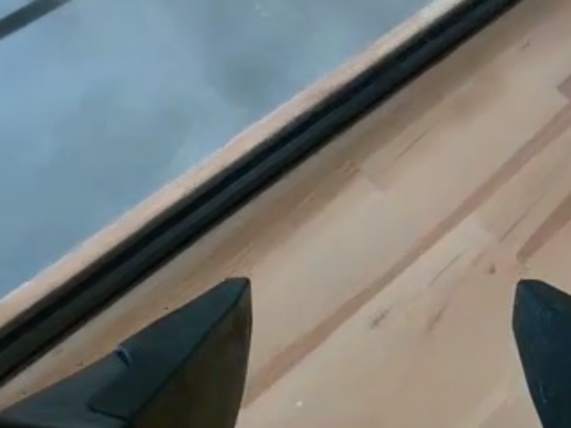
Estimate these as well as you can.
How far does the surface at column 140, row 225 lie from the point of view of this shot?
A: 343 mm
B: 1367 mm
C: 862 mm
D: 544 mm
A: 343 mm
What is the depth value of the surface at column 243, row 66?
A: 2304 mm
B: 3423 mm
C: 5083 mm
D: 1551 mm
D: 1551 mm
Let me know the depth of the surface at column 469, row 412.
A: 294 mm
B: 96 mm
C: 168 mm
D: 55 mm
A: 294 mm
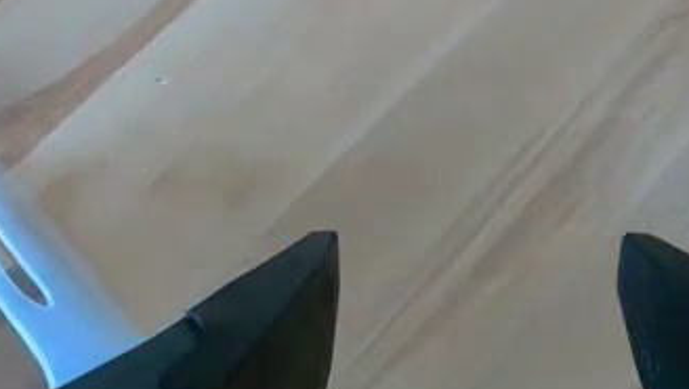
How far does the surface at column 1, row 356 lie from the point of view of this shot?
A: 136 mm
B: 271 mm
B: 271 mm
What is the depth value of the surface at column 49, row 45?
A: 135 mm
B: 286 mm
B: 286 mm
Let me know the depth of the surface at column 78, row 291.
A: 1293 mm
B: 434 mm
C: 252 mm
D: 749 mm
C: 252 mm
